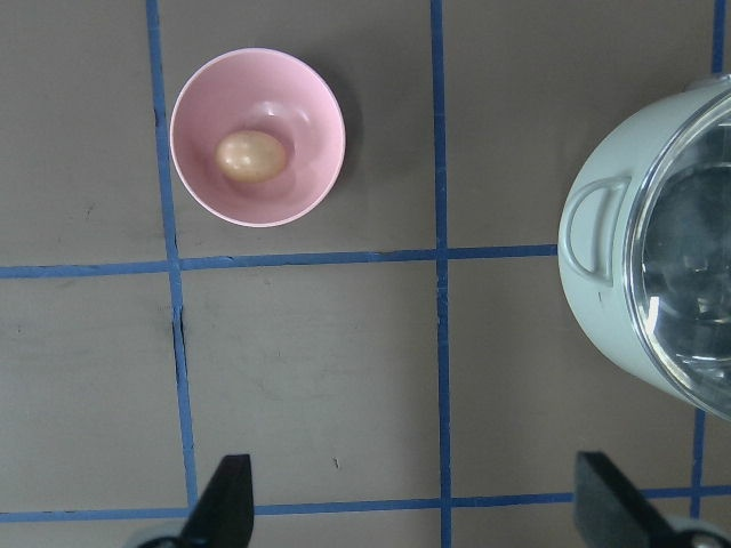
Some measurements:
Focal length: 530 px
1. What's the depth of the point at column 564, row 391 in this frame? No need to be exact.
About 49 cm
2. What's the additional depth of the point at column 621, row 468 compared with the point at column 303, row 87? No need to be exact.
About 8 cm
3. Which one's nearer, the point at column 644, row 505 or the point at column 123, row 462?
The point at column 644, row 505
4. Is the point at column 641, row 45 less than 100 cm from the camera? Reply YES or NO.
YES
